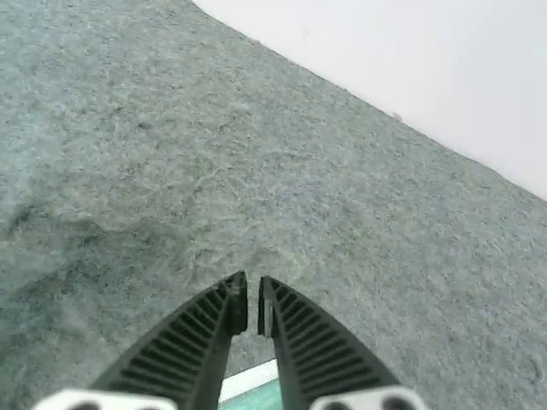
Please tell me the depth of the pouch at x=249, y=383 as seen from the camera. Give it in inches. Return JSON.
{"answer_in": 8.8}
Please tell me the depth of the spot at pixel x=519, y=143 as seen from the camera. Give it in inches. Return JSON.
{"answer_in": 16.4}
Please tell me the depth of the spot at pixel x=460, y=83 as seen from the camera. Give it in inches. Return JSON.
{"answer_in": 16.1}
